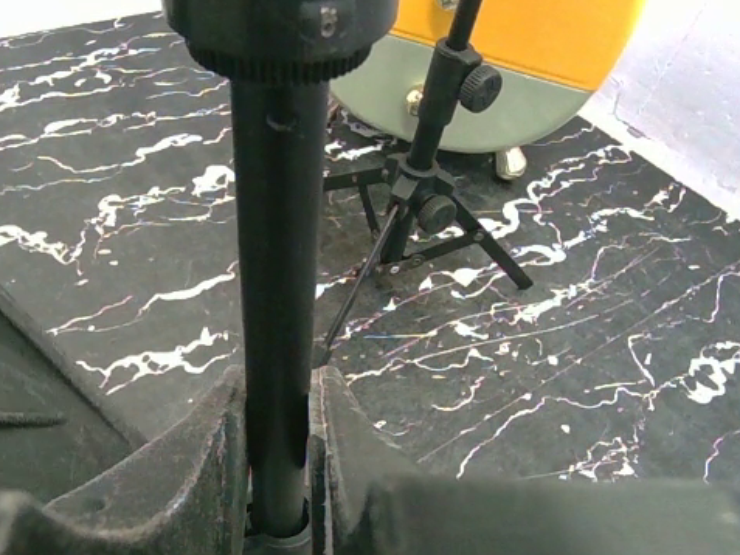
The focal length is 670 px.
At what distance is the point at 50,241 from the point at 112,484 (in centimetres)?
37.2

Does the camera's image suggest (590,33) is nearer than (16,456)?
No

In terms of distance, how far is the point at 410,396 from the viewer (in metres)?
0.375

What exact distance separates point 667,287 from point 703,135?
17.9 cm

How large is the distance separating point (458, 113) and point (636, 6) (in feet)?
0.423

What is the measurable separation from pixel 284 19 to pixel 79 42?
0.596m

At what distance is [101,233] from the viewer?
418 mm

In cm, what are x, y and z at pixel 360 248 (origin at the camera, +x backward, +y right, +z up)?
(-45.4, -0.7, 1.9)

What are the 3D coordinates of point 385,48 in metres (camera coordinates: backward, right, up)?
(-0.479, 0.010, 0.160)

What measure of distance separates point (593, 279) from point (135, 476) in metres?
0.435

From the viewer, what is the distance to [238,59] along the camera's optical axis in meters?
0.072

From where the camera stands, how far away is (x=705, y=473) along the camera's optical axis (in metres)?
0.375

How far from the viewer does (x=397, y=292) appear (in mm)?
430

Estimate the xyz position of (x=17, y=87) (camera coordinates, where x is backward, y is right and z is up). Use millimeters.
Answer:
(-516, -280, 151)

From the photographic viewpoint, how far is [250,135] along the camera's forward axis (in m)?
0.082

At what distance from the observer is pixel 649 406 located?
402 millimetres

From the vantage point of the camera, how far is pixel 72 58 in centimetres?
56.1

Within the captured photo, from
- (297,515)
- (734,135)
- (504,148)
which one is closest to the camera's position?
(297,515)

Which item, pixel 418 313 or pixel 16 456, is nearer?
pixel 16 456

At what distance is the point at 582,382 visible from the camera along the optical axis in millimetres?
405

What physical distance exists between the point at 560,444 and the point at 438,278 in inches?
5.19

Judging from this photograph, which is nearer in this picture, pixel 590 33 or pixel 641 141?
pixel 590 33

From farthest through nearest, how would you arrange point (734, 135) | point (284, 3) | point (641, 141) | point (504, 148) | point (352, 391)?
point (641, 141) > point (734, 135) > point (504, 148) > point (352, 391) > point (284, 3)
